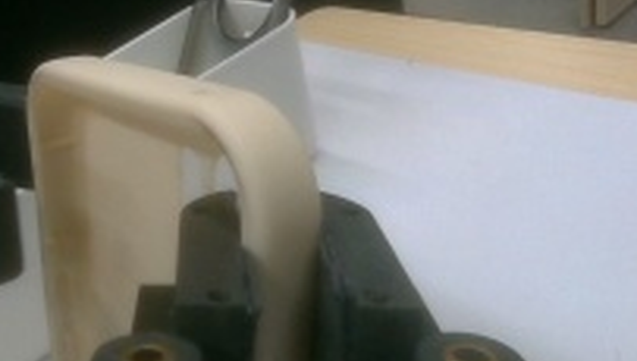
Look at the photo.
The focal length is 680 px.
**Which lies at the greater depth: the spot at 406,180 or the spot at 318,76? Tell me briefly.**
Probably the spot at 318,76.

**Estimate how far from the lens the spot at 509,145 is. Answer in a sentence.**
I'd estimate 410 mm.

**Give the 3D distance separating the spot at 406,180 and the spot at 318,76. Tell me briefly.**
~156 mm

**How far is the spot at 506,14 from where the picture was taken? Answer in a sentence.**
That's 2051 mm.

